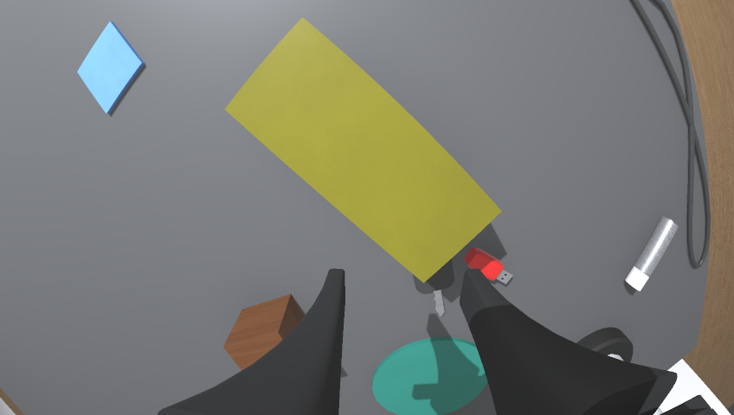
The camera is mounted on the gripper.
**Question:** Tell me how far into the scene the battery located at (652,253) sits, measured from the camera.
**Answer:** Depth: 0.209 m.

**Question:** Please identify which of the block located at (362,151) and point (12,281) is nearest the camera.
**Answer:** The nearer one is the block located at (362,151).

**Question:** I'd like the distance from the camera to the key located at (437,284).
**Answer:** Depth: 0.225 m.

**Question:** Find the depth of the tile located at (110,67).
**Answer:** It's roughly 0.171 m from the lens.

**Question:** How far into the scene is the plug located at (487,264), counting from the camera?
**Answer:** Roughly 0.209 m from the viewpoint.

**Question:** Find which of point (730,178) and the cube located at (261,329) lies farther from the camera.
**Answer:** Point (730,178) is more distant.

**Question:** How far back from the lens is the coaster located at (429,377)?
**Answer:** It's roughly 0.254 m from the lens.

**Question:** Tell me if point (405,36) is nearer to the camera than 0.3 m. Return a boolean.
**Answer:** true

